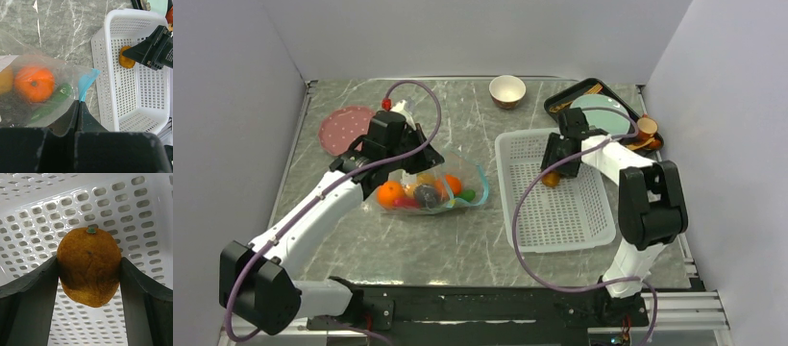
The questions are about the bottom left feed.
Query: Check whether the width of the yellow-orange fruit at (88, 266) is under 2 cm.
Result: No.
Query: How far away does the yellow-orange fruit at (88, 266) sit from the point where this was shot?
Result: ~124 mm.
